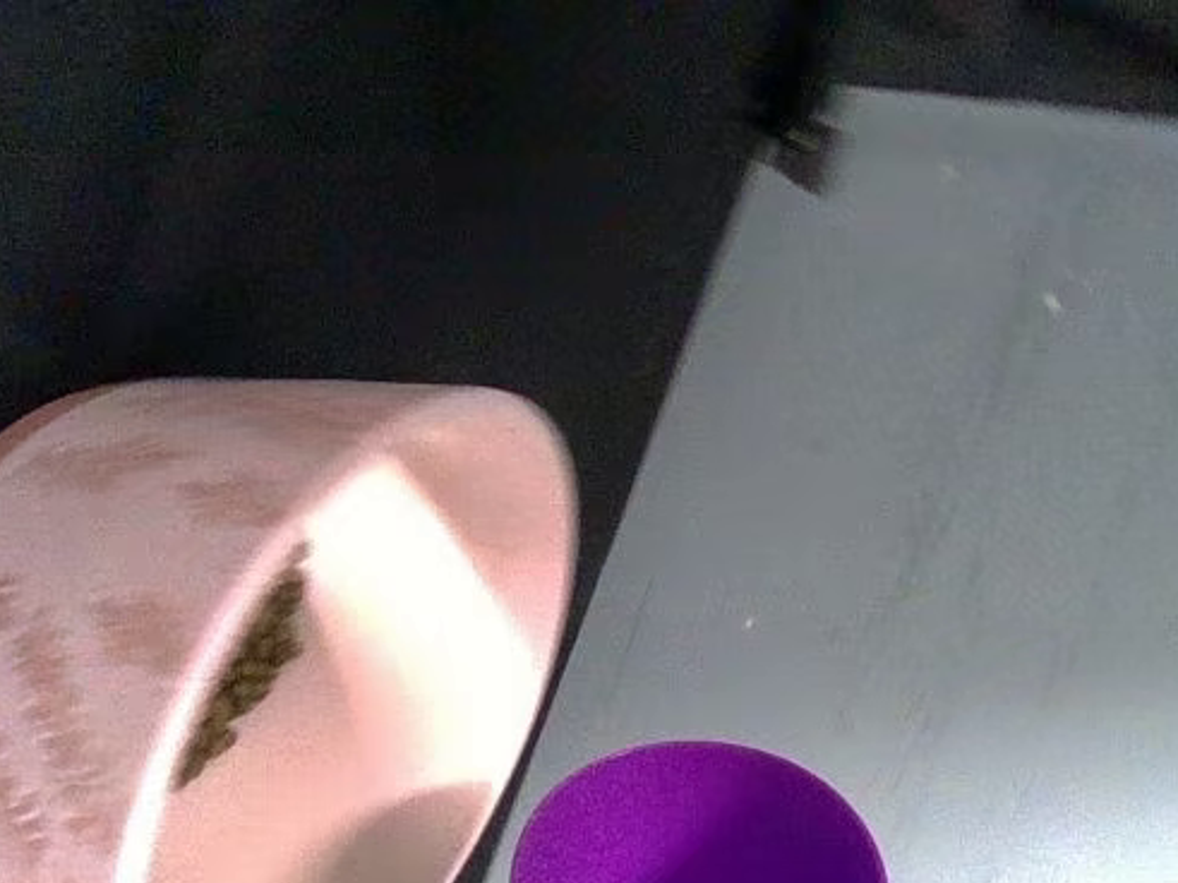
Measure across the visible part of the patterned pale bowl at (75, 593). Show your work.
Actual span ~ 13.4 cm
Edge pixels: (44, 410), (457, 872)
Apparent span = sqrt((457 - 44)**2 + (872 - 410)**2) = 620 px
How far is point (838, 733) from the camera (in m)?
0.75
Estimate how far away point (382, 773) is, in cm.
23.5
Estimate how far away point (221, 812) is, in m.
0.22
